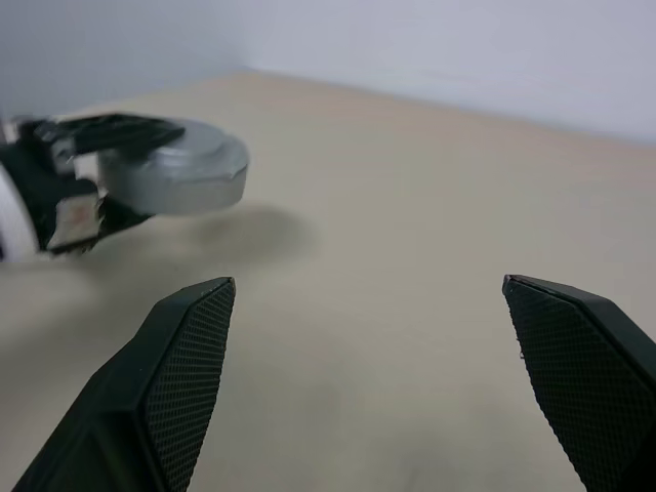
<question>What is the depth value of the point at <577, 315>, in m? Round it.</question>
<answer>About 0.07 m.</answer>
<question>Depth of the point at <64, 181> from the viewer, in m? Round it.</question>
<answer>About 0.19 m.</answer>
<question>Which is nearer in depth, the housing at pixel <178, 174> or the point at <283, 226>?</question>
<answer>The housing at pixel <178, 174>.</answer>
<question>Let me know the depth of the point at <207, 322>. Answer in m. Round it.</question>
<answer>About 0.08 m.</answer>
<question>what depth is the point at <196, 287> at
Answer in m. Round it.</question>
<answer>About 0.09 m.</answer>
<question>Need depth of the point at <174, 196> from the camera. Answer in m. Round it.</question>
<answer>About 0.22 m.</answer>
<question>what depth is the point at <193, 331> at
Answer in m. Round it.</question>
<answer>About 0.07 m.</answer>
